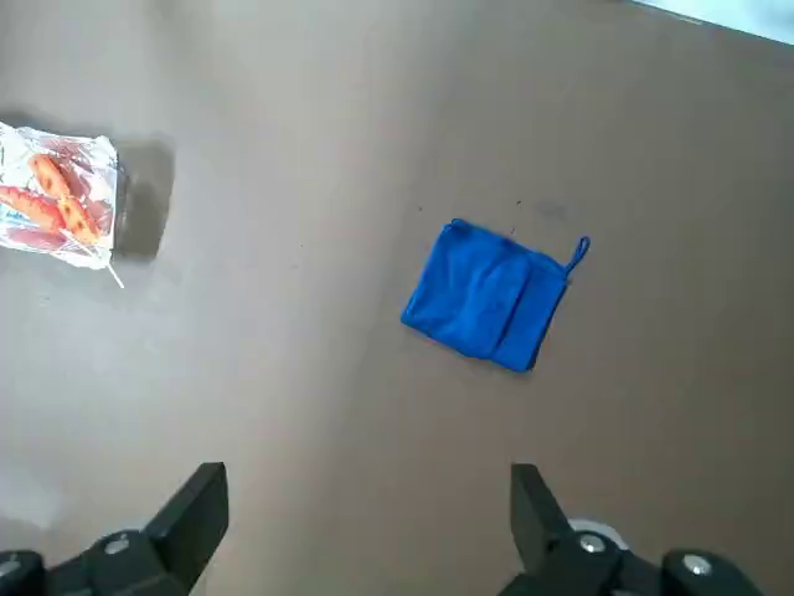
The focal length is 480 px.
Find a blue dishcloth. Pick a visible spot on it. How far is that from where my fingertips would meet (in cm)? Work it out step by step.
Where the fingertips would meet: at (372, 468), depth ≈ 15.6 cm
Blue dishcloth: at (486, 297), depth ≈ 59.6 cm
Forward = object depth − fingertip depth = 59.6 − 15.6 = 44.0 cm
Right of the fingertips ≈ 11.8 cm
Down from the fingertips ≈ -5.8 cm
Distance = √(forward² + right² + down²) = √(44.0² + 11.8² + (-5.8)²) = 45.9 cm
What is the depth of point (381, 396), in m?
0.621
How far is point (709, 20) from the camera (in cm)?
57.1
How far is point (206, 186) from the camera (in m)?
0.606
